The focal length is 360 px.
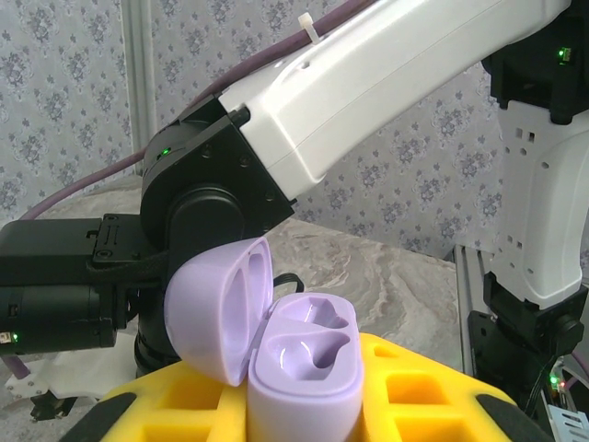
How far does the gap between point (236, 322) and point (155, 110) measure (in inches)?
34.27

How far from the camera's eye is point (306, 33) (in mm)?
181

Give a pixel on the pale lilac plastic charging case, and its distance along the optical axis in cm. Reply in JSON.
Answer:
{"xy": [304, 401], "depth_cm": 5.4}

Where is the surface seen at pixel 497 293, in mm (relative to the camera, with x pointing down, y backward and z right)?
(77, -386, 214)

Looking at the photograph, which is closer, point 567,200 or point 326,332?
point 326,332

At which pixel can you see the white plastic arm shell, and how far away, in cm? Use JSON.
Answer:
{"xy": [368, 92], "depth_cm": 18.1}

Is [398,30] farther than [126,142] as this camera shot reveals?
No

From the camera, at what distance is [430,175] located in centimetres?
68.6

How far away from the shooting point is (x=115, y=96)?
76.5 centimetres

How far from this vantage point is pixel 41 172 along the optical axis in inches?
25.55

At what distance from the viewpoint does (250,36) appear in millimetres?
693

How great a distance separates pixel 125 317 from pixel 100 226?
53 mm

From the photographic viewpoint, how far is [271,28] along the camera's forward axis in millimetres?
674

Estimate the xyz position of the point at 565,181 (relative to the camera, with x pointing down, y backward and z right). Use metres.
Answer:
(-0.030, -0.267, 0.199)

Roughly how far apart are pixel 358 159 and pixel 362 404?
26.99 inches

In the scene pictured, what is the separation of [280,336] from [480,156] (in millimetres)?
673

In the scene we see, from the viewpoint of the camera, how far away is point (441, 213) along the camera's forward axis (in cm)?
70.6

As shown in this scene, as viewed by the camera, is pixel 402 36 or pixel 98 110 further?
pixel 98 110

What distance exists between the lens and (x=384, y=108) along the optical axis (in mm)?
188
